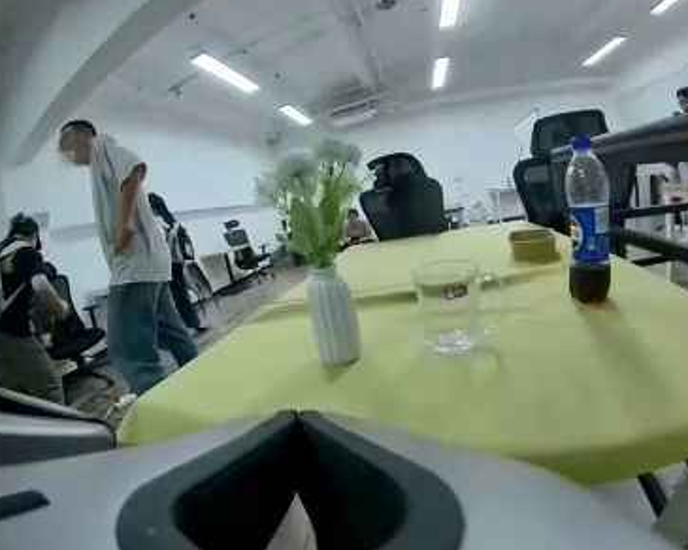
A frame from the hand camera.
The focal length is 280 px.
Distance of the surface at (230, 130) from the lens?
Around 188.7in
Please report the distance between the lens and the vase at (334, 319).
Around 13.6in
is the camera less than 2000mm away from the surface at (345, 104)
No
